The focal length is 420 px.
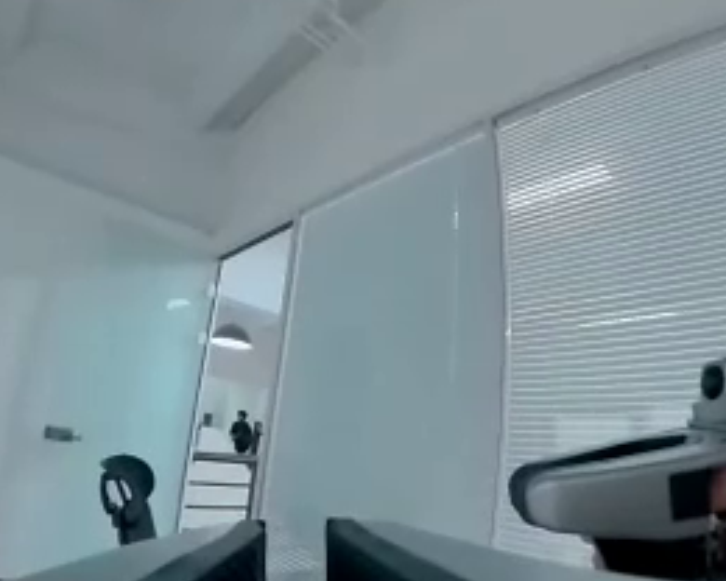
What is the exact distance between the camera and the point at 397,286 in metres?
1.64

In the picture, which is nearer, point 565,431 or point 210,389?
point 565,431

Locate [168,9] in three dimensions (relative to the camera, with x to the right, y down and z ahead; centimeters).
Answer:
(-112.7, -176.7, 217.9)

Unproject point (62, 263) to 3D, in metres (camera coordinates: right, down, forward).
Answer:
(-1.794, -0.184, 2.153)

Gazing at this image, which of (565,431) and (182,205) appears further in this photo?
(182,205)

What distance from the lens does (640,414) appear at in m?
0.95

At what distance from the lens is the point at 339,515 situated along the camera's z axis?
1.47 m

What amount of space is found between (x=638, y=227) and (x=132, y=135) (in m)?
3.00

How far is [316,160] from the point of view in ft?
7.45

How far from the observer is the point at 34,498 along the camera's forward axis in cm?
177.3

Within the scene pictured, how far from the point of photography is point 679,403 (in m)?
0.90

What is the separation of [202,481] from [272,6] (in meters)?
3.08

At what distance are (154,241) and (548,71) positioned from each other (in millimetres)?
2434

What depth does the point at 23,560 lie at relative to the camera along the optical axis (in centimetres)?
164.5

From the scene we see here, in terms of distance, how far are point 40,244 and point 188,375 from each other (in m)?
1.27

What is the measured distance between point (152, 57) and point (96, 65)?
45.6cm

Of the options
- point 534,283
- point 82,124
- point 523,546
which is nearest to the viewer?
point 523,546

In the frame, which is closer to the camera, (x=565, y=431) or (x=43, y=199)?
(x=565, y=431)

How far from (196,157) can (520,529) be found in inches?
121.44

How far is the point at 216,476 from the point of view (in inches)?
111.86

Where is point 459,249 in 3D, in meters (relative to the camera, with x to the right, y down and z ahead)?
(0.337, -0.142, 1.487)

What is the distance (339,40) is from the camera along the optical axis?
2190mm

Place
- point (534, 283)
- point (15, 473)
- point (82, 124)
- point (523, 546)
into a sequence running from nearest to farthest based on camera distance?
point (523, 546)
point (534, 283)
point (15, 473)
point (82, 124)
